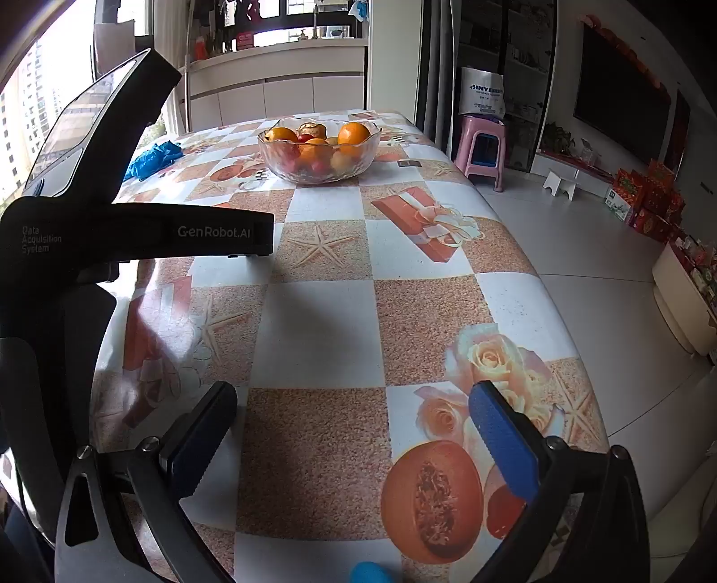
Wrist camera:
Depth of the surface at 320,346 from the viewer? 0.130 metres
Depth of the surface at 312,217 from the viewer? 0.206 metres
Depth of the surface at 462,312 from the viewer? 0.141 metres
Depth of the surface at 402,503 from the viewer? 0.082 metres
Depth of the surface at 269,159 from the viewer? 0.224 metres
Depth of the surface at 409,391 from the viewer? 0.114 metres
